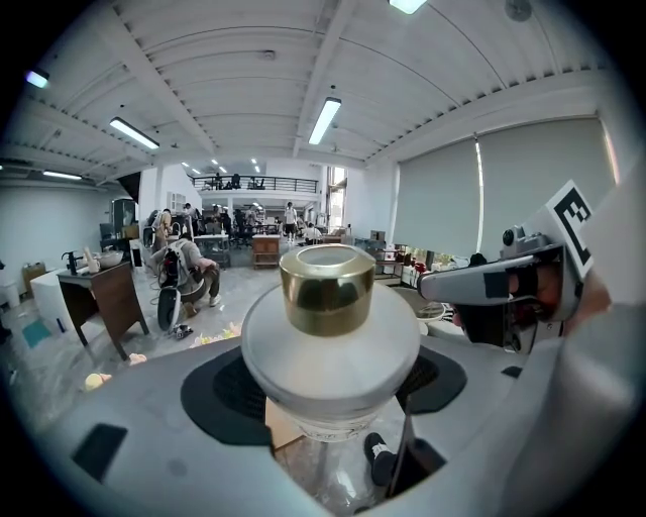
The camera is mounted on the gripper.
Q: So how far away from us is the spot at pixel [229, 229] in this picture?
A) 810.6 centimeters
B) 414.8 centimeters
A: B
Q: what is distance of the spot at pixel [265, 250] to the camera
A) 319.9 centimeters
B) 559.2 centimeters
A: A
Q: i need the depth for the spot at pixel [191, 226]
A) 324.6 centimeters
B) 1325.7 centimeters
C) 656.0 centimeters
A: A
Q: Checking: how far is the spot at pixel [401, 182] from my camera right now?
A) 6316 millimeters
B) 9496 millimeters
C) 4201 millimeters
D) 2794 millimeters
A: D
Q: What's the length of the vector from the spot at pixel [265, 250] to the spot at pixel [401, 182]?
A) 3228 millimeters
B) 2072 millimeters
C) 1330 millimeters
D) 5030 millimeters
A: A
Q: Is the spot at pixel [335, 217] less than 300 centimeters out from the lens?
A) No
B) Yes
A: A
